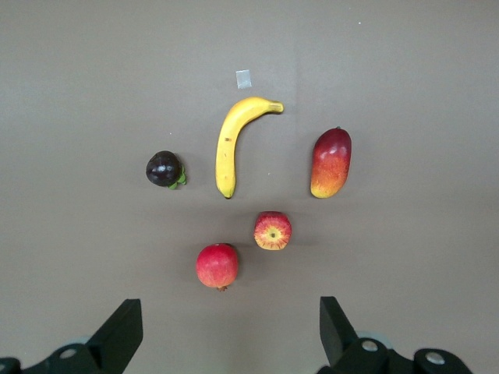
Question: Identify the small red apple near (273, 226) and give its position relative to the camera as x, y, z in centimeters, using the axes x forward, y left, z up.
Answer: (51.3, -3.6, -6.1)

Question: Estimate the offset from the camera to the banana in centimeters, expressed along x forward, y left, z up.
Answer: (50.6, 0.2, 13.7)

